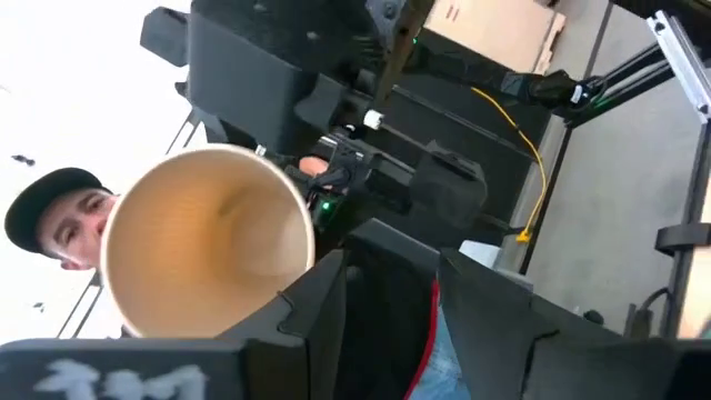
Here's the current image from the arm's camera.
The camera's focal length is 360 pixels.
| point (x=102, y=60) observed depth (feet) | 7 |
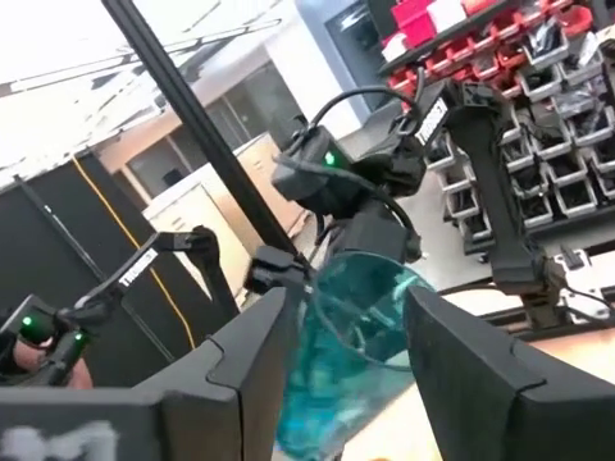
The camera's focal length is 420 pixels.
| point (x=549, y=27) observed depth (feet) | 6 |
